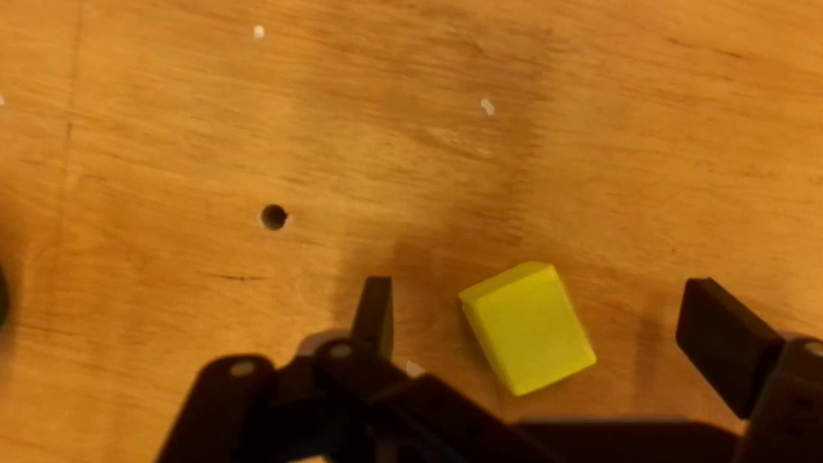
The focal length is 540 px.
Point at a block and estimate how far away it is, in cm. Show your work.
Pixel: (530, 330)
Edges: (502, 272), (552, 383)
Size in the image = √((552 - 502)² + (383 - 272)²) = 122 px
Real size ≈ 3.8 cm
Depth = focal length × real size / size in the image = 540 × 3.8 / 122 = 16.8 cm
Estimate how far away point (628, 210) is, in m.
0.182
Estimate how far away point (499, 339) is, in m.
0.168
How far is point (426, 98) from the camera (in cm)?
18.3
